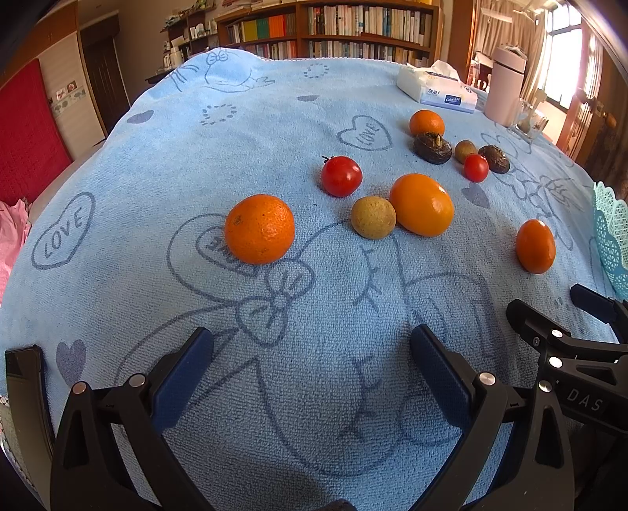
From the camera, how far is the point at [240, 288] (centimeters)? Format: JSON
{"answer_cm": 12.4}
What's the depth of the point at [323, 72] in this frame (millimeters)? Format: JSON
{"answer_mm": 365}
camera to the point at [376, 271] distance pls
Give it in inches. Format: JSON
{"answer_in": 5.2}
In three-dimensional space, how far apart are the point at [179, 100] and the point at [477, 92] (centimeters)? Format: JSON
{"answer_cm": 59.6}
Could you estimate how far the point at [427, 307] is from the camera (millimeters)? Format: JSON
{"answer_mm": 118}
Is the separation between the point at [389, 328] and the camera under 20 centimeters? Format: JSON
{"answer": true}
